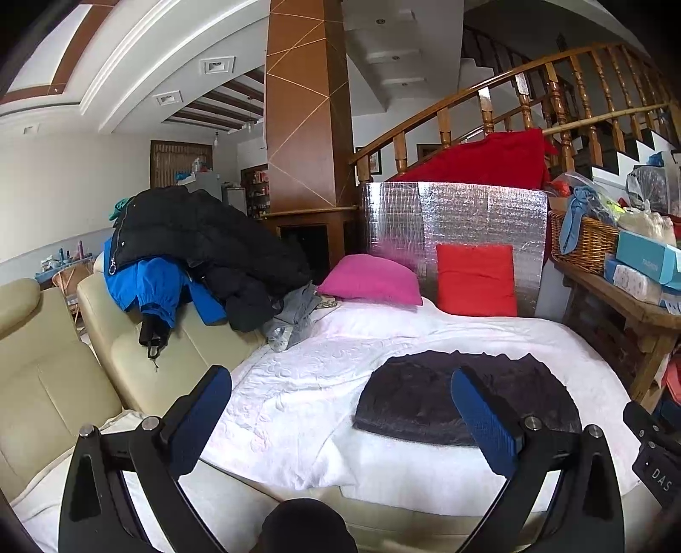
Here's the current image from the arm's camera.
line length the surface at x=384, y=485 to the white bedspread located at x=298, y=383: 39cm
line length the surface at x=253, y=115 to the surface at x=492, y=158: 452cm
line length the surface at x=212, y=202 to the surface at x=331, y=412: 76cm
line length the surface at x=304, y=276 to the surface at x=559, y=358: 102cm
